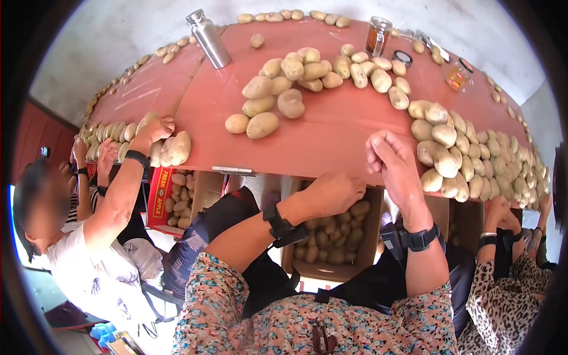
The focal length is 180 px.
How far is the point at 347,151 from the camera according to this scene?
0.388 m

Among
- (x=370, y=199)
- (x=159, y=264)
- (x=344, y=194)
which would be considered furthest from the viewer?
(x=370, y=199)

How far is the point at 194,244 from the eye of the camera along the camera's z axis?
0.408 metres

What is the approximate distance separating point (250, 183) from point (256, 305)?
0.547 metres

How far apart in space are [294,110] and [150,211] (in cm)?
72.8

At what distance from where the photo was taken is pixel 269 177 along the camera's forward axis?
81.2cm

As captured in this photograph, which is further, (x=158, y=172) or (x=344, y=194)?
(x=158, y=172)

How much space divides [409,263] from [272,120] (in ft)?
1.334

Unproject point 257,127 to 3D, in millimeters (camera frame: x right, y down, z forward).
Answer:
(-72, -136, 380)

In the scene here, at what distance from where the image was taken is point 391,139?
9.27 inches

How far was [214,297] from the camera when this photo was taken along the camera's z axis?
216mm

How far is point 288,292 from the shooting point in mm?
438

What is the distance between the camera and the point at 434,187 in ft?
1.052

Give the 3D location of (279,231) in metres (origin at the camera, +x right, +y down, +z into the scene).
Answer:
(-0.019, 0.070, 0.296)

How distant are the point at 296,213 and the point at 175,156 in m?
0.336

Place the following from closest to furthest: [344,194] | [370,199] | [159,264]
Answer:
[344,194] < [159,264] < [370,199]

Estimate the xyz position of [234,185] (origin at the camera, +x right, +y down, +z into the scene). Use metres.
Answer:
(-0.254, -0.017, 0.792)

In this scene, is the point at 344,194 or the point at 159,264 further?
the point at 159,264

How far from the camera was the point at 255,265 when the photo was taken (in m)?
0.443

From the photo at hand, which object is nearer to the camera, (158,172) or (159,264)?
(159,264)

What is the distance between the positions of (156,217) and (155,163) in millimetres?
382

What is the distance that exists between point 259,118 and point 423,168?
0.408 meters

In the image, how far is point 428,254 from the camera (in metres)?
0.227
